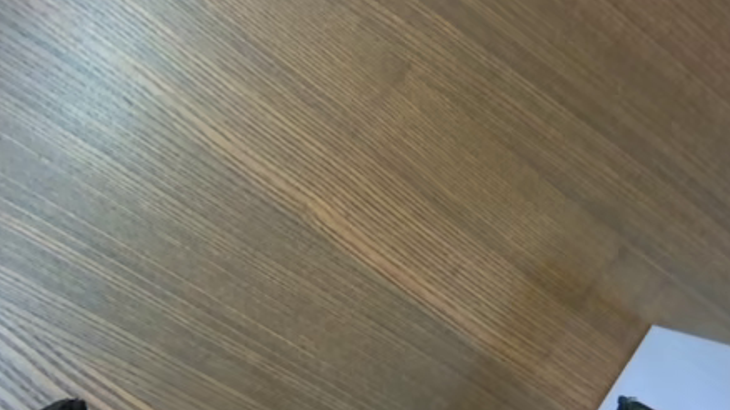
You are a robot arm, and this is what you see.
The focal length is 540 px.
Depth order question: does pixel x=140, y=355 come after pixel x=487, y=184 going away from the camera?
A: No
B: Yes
A: No
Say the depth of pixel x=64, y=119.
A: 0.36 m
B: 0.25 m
B: 0.25 m
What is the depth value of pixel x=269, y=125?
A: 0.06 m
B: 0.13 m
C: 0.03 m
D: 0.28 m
D: 0.28 m
